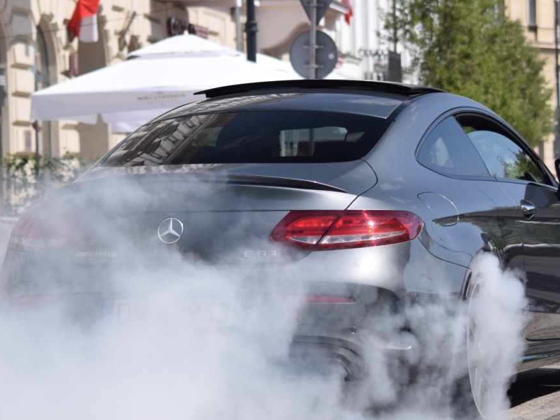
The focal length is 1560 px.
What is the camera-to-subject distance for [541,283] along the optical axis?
7039mm

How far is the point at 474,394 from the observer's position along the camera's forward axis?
20.3 feet

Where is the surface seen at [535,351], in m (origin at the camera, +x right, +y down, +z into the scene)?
(1.15, 0.64, 6.97)

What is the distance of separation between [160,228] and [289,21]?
2906 cm

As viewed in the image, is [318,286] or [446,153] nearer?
[318,286]

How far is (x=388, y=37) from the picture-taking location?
48320mm

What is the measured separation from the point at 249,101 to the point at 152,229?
47.9 inches

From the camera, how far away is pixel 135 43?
27607 mm

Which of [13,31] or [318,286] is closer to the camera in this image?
[318,286]

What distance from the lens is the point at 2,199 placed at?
68.2ft

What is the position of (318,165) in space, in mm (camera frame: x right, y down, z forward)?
(146, -166, 5862)

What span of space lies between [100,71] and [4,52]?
15.0ft

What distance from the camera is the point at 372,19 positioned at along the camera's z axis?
173 feet

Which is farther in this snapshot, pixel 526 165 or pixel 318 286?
pixel 526 165

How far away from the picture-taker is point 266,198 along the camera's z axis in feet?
18.5

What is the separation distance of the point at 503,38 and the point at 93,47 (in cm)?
2794

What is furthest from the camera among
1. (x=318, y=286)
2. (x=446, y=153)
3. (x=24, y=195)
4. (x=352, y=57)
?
(x=352, y=57)

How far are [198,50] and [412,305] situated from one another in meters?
13.1

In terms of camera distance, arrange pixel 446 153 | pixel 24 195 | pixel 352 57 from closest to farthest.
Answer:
pixel 446 153 < pixel 24 195 < pixel 352 57

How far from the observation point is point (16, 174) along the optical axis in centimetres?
2046

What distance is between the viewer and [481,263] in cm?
627

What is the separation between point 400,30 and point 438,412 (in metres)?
43.5

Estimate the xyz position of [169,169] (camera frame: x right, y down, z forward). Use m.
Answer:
(-0.42, -0.15, 5.91)
